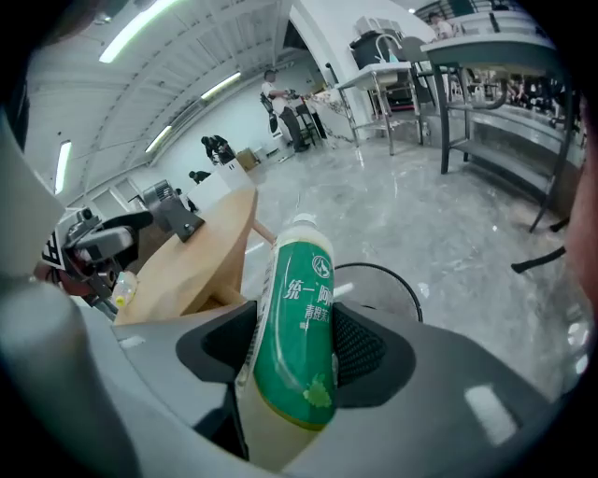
Query: In terms of depth, which comes first from the camera: pixel 240,147 or pixel 367,258?
Result: pixel 367,258
Query: Taking pixel 294,208 as the closer one, how much farther is pixel 366,123 (m)? Just the number.
Result: 0.35
Query: camera to pixel 299,148 longer than camera to pixel 241,119? Return a boolean.
Result: False
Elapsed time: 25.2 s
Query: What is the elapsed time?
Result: The elapsed time is 25.2 s.
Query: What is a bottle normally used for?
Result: A bottle is normally used for holding liquids such as drinks.
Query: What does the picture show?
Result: A gripper holds a bottle with a green label in a large room with a shiny grey floor.
Query: Can you see whether the green label located at 297,321 or pixel 415,214 is farther from the camera?
Result: pixel 415,214
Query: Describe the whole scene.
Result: A bottle with a green label and white writing is held between dark gripper pads in the foreground. Behind it are a light wooden table, some metal-legged tables and a shiny grey floor. People can be seen in the background under long ceiling lights.
